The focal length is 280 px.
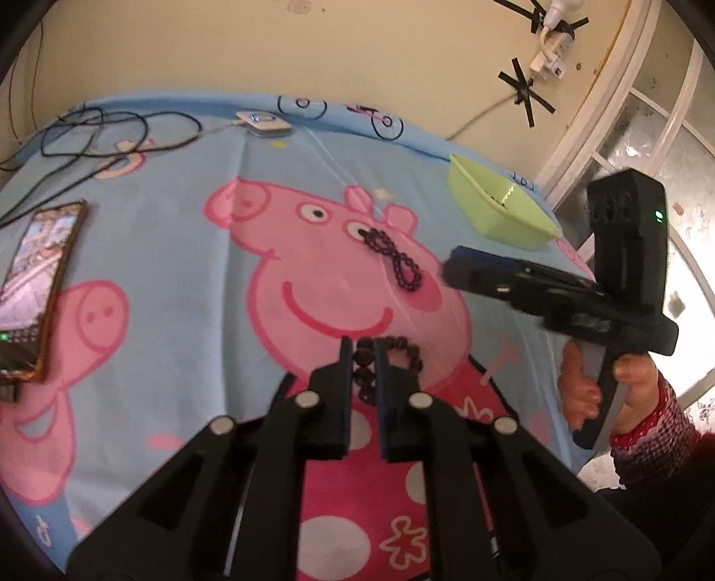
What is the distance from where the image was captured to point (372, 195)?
0.300m

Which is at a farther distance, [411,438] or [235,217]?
[235,217]

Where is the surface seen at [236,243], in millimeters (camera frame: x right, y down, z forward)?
(-93, -30, 189)

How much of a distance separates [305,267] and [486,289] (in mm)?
125

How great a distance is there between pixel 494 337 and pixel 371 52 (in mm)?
467

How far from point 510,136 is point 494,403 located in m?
0.644

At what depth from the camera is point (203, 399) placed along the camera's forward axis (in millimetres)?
116

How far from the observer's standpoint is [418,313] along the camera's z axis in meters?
0.208

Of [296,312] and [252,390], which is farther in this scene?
[296,312]

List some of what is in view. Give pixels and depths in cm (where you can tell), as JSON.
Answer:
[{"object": "printed sheet", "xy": [179, 250], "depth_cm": 16.5}, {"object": "phone", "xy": [36, 277]}, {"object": "green bin", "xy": [501, 210], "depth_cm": 29.1}, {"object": "dark bead bracelet", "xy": [393, 358]}]

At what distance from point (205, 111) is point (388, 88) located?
0.317 meters

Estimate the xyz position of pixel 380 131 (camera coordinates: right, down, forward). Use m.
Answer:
(0.035, -0.270, 0.434)

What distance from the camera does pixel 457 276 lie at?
0.503ft

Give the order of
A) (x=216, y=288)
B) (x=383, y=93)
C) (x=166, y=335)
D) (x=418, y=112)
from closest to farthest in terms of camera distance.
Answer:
(x=166, y=335), (x=216, y=288), (x=383, y=93), (x=418, y=112)

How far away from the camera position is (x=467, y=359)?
0.194m

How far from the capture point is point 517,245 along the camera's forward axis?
13.90 inches

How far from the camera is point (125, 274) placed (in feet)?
0.445

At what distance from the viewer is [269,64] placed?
1.049ft
